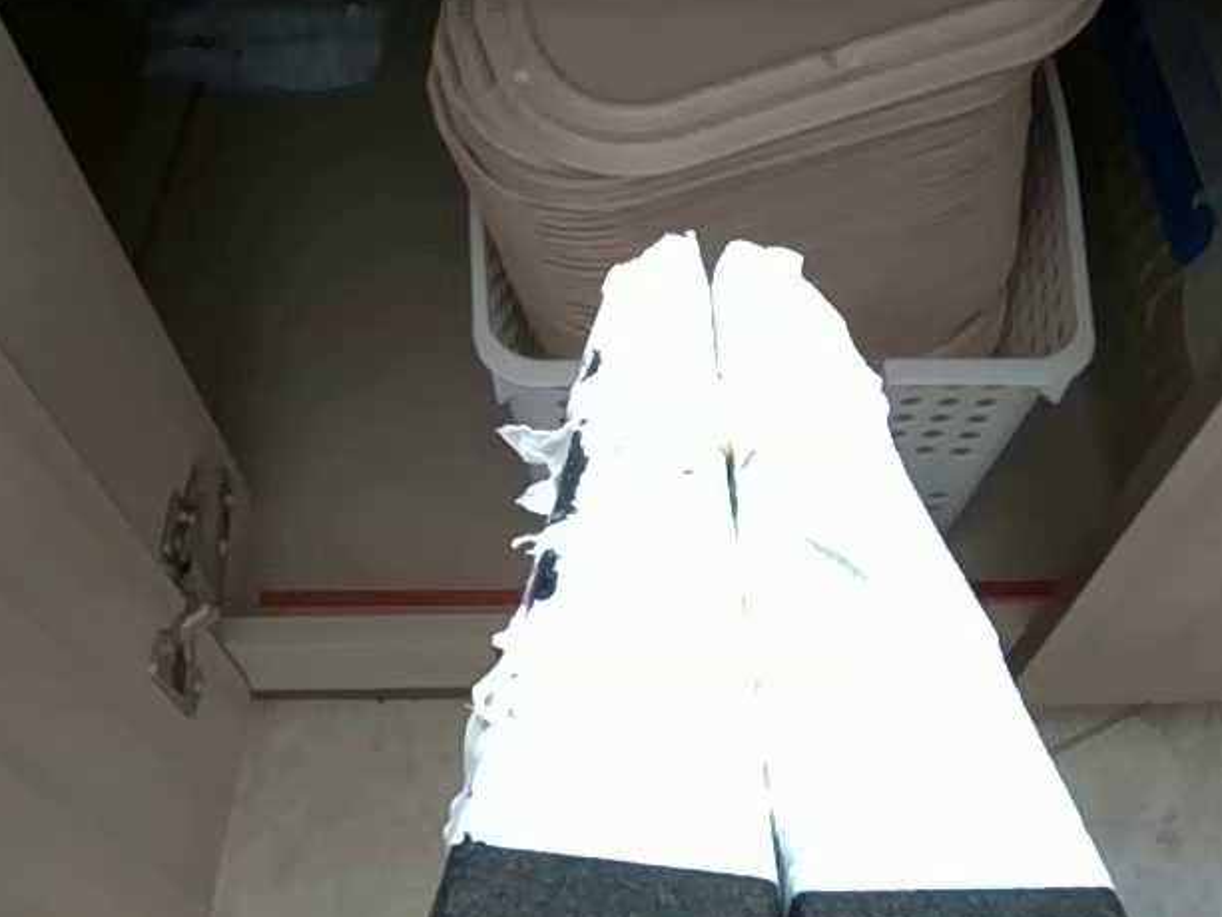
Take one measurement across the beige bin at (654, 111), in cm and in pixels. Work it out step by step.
Actual span ~ 23.0 cm
Endpoints: (435, 111), (1029, 111)
Apparent span = 1029 - 435 = 594 px
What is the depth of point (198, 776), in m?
0.612
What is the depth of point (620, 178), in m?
0.451
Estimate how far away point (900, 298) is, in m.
0.567
